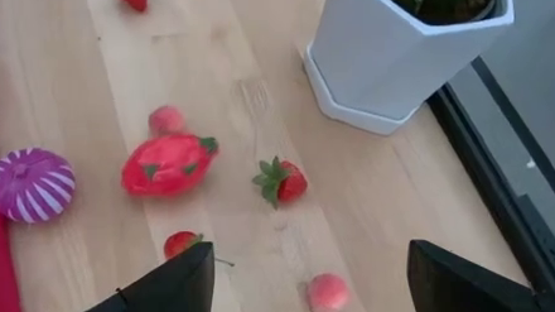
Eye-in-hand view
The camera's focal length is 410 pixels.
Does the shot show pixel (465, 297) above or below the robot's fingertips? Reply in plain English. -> Pixel (465, 297) appears below the robot's fingertips in the shot.
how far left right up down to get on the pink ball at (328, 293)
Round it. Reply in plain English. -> Centering the claw on the pink ball at (328, 293) means moving it 3 centimeters to the right and 12 centimeters down.
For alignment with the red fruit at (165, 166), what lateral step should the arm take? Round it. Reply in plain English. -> The sideways correction needed to align the end effector with the red fruit at (165, 166) is 9 centimeters to the left.
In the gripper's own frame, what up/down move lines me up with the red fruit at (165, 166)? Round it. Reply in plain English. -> The gripper's vertical error to the red fruit at (165, 166), expressed in its own frame, is 3 centimeters down.
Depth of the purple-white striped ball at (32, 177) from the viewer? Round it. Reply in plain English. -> Measured from the camera, the purple-white striped ball at (32, 177) is 27 centimeters away.
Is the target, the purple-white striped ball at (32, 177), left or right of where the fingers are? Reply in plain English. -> With respect to the fingers, the purple-white striped ball at (32, 177) is located on the left.
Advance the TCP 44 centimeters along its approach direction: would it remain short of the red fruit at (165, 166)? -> no
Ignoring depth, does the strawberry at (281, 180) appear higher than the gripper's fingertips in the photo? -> Yes.
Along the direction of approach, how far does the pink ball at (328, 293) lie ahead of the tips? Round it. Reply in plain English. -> The along-axis distance from the fingertips to the pink ball at (328, 293) works out to 16 centimeters.
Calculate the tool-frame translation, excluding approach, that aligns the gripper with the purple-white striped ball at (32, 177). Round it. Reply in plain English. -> To line the gripper up with the purple-white striped ball at (32, 177) in its own frame, it should move 17 centimeters to the left and 3 centimeters down.
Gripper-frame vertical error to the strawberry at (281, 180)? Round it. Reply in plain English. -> The gripper's vertical error to the strawberry at (281, 180), expressed in its own frame, is 5 centimeters down.
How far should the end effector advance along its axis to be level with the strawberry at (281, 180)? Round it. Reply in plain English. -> Measured along the approach axis, the fingertips are short of the strawberry at (281, 180) by 21 centimeters.
